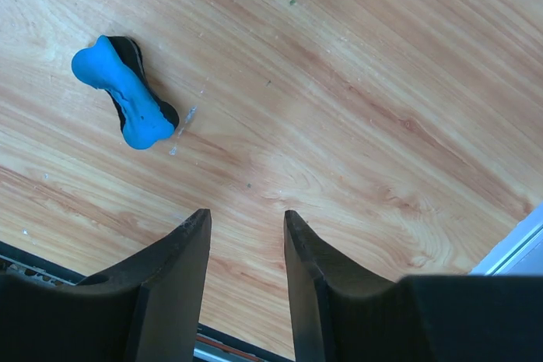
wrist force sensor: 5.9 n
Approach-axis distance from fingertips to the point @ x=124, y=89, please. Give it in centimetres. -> Roughly 9.7 cm
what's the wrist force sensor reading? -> 5.9 n
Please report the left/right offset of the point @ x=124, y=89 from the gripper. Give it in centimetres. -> 8.2 cm to the left
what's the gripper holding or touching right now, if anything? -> nothing, it's open and empty
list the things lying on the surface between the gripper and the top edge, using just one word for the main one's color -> blue
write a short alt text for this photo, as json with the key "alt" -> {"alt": "open black gripper fingers above a wood-grain surface with a small two-tone object on it"}
